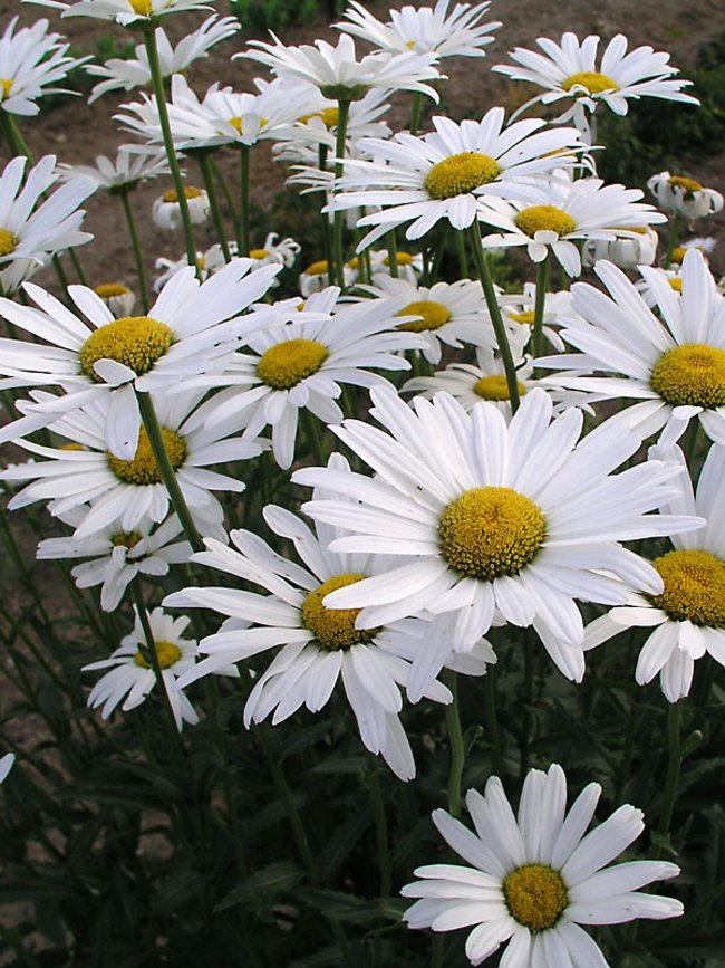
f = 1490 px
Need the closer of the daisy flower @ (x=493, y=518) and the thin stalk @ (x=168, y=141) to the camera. The daisy flower.
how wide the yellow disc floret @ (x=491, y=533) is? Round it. 1 in.
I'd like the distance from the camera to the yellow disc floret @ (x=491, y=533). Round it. 12 in.
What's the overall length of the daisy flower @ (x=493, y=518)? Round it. 3 in.
